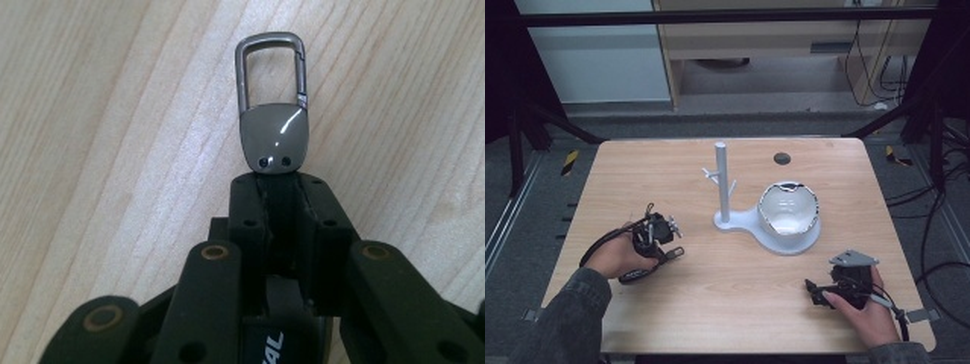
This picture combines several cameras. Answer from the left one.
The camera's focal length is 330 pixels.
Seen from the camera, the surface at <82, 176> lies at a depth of 12.4 centimeters.
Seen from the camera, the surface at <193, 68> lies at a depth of 11.5 centimeters.
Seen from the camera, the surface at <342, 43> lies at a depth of 11.0 centimeters.
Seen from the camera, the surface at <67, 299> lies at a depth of 13.3 centimeters.
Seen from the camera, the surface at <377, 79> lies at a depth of 11.1 centimeters.
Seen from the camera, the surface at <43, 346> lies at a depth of 13.8 centimeters.
